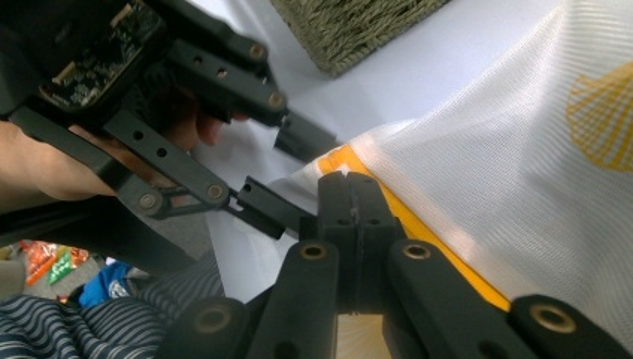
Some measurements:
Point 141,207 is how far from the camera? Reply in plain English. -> That's 128 millimeters.
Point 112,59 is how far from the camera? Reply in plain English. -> That's 127 millimeters.
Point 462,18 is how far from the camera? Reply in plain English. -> That's 185 millimeters.
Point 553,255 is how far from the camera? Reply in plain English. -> That's 112 millimeters.
